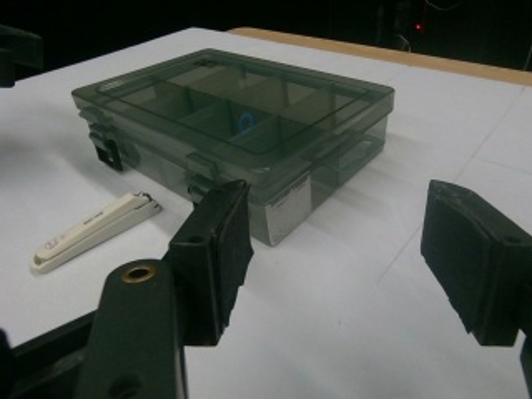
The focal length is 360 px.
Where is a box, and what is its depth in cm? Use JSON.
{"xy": [215, 118], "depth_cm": 25.4}
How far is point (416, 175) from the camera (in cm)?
24.4
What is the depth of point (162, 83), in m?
0.29
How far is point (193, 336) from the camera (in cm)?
7.5
